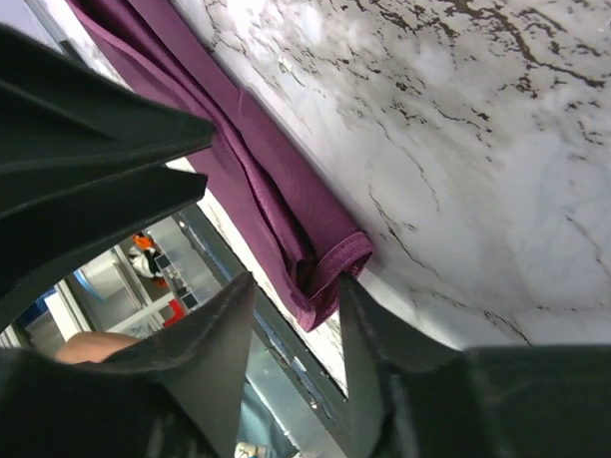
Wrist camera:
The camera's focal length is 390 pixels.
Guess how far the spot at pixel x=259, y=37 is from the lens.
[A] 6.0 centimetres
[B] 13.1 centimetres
B
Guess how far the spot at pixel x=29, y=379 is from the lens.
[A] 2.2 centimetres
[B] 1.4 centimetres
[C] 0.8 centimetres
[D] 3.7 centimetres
D
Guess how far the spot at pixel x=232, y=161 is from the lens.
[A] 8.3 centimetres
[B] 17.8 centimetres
B
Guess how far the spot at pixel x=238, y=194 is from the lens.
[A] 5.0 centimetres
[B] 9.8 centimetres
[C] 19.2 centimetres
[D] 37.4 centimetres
C
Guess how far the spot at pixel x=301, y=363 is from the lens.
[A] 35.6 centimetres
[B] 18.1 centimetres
A
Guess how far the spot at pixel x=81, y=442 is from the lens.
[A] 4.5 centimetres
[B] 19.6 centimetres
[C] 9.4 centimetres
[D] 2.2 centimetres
A
